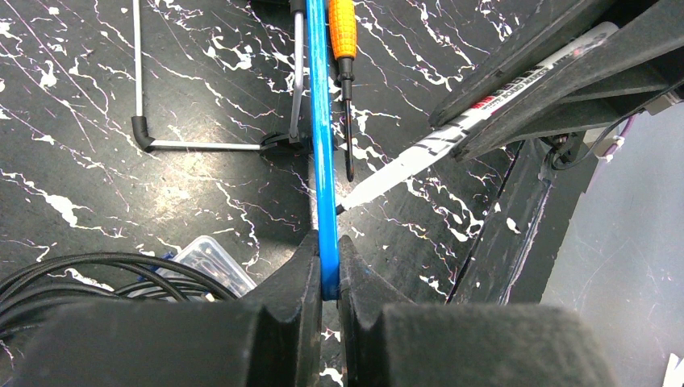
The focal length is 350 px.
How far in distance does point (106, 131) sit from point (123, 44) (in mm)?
75

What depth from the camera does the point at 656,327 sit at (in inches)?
20.51

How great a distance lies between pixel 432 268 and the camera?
378mm

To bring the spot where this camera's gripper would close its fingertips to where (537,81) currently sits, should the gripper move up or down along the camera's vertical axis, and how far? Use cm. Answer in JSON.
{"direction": "up", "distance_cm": 5.6}

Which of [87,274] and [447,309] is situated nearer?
[447,309]

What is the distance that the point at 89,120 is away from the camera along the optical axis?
0.271 m

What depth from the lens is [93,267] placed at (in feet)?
0.859

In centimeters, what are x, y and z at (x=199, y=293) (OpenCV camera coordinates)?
(-9.5, 6.7, 24.2)

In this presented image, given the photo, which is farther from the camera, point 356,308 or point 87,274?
point 87,274

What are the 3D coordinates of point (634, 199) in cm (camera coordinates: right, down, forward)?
(46.0, 0.4, 52.9)

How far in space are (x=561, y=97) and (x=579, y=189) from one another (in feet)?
1.491

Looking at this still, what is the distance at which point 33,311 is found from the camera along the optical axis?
0.748ft

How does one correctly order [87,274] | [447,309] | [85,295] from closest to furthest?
[447,309] < [85,295] < [87,274]

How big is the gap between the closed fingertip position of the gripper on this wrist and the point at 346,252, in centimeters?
3.5

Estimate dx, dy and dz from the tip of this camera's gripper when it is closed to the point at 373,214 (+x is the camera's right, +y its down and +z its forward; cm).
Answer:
(4.0, 0.0, 20.7)

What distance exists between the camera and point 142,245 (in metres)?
0.276

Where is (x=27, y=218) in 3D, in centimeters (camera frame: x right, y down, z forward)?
(-22.5, 1.6, 25.0)

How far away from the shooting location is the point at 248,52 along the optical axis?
0.324 metres

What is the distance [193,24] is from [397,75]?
0.692 ft

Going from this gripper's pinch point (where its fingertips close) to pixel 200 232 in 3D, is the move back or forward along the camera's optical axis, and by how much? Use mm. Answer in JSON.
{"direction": "forward", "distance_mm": 144}

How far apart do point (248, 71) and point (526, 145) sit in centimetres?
35.7

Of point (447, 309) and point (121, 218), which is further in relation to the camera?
point (121, 218)

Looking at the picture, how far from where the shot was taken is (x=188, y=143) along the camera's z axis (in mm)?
295

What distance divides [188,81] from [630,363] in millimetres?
671

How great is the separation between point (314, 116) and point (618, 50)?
0.307 ft

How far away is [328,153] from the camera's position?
108 mm

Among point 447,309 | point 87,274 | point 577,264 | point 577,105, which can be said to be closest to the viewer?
point 447,309
